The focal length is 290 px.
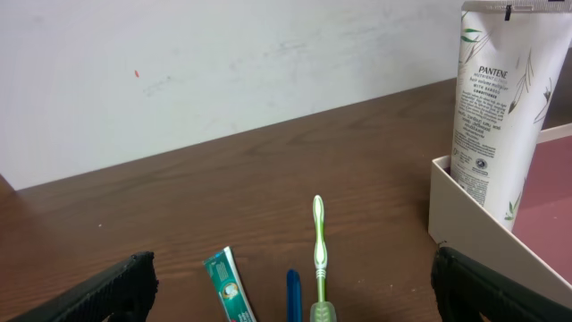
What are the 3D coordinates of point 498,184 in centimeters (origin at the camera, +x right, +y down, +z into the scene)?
(14.5, 1.6, 19.8)

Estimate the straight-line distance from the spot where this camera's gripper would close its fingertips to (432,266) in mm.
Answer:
44

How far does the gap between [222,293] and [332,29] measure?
485mm

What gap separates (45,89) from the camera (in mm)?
535

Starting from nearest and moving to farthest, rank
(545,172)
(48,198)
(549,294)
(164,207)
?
1. (549,294)
2. (545,172)
3. (164,207)
4. (48,198)

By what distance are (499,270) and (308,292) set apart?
0.512 ft

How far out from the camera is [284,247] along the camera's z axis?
1.083 feet

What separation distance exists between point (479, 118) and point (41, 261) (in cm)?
54.7

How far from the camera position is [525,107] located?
6.62 inches

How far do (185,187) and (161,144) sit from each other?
0.596 feet

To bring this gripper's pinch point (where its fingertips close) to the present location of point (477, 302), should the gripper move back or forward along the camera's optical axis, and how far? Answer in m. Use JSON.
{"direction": "back", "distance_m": 0.033}

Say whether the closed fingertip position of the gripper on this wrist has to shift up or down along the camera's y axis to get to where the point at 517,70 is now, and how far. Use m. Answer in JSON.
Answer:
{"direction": "up", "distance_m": 0.086}

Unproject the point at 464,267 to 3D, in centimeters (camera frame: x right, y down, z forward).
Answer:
(4.5, 2.7, 7.4)

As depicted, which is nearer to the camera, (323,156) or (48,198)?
(323,156)

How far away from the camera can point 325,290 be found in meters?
0.27

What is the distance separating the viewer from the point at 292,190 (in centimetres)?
41.7

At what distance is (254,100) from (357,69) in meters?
0.22

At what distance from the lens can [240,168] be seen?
501mm

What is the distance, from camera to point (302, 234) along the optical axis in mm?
340

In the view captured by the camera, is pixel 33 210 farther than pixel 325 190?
Yes

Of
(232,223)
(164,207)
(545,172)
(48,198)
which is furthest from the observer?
(48,198)

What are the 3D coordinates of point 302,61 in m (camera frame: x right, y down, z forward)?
(0.028, -0.197, 0.569)

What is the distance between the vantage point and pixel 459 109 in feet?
0.69

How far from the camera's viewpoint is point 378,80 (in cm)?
60.8

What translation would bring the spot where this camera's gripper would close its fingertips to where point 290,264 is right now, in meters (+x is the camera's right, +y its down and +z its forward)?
(0.004, 0.075, 0.212)

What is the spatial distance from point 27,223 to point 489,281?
67.3cm

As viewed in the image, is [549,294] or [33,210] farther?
[33,210]
